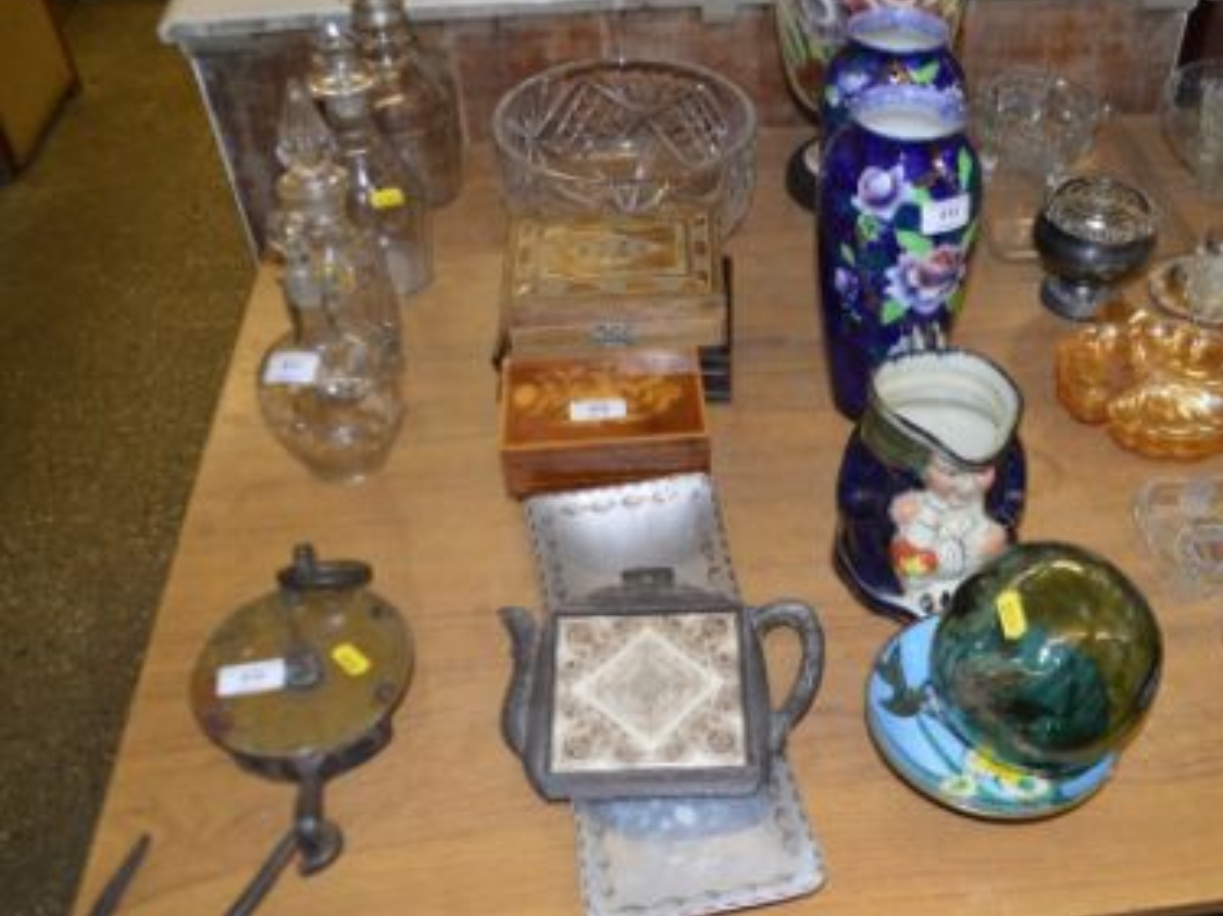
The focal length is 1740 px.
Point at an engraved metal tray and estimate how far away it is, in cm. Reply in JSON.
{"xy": [696, 855], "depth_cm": 103.2}
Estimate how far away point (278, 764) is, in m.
1.04
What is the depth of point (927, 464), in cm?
107.7
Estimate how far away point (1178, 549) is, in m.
1.21
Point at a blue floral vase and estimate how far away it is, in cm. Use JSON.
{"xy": [891, 233], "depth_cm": 117.1}
